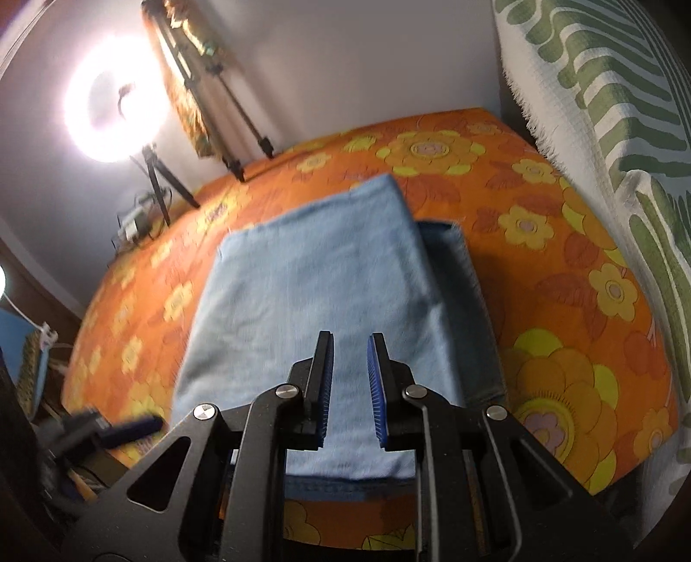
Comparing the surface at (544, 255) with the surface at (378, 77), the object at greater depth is the surface at (378, 77).
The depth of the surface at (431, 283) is 17.1 cm.
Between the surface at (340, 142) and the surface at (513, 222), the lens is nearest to the surface at (513, 222).
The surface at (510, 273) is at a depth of 21.2 cm.
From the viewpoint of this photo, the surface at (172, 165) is 54.5 cm away.
